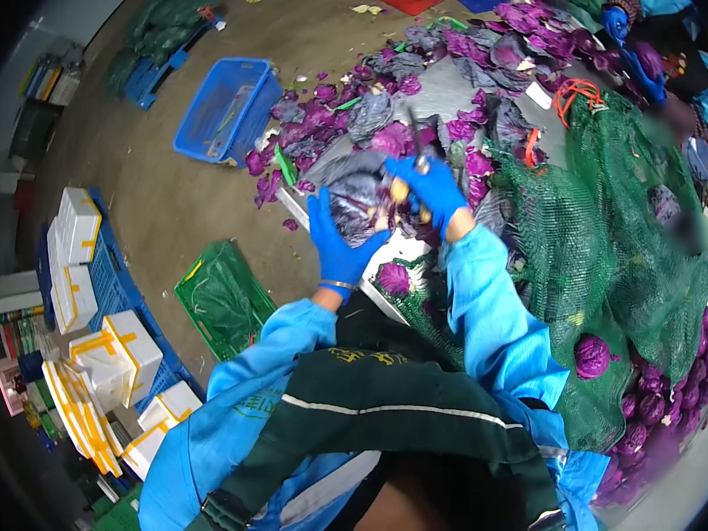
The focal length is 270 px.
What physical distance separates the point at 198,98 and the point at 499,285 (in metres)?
1.622

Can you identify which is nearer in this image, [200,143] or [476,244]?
[476,244]

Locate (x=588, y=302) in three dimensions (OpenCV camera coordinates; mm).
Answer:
(450, 74, 374)

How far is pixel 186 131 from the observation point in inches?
45.41

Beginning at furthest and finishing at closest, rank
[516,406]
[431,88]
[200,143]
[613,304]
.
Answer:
1. [200,143]
2. [431,88]
3. [613,304]
4. [516,406]

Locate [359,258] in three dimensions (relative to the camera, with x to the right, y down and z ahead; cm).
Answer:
(0.8, -1.0, 40.4)

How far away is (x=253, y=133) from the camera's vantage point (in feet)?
4.111

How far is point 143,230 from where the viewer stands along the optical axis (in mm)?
1602

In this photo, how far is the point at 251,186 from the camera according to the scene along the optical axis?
1.377 meters

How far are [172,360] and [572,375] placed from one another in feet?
7.041

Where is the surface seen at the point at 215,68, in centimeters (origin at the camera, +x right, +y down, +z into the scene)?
(-76.5, -104.7, 102.8)

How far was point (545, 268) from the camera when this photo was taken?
39.5cm

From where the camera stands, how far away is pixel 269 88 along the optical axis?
45.39 inches

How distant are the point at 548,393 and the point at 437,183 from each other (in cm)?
30.2

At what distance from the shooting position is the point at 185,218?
151.9 centimetres

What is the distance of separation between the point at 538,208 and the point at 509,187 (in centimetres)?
6.8

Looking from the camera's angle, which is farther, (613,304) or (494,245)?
(613,304)

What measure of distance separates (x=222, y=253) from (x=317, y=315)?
41.23 inches

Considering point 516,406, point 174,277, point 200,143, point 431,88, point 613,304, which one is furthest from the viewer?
point 174,277

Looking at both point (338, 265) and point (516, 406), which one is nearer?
point (516, 406)

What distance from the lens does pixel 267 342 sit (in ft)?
1.255

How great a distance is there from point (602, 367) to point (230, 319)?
4.928 ft

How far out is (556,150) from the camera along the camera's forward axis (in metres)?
0.468
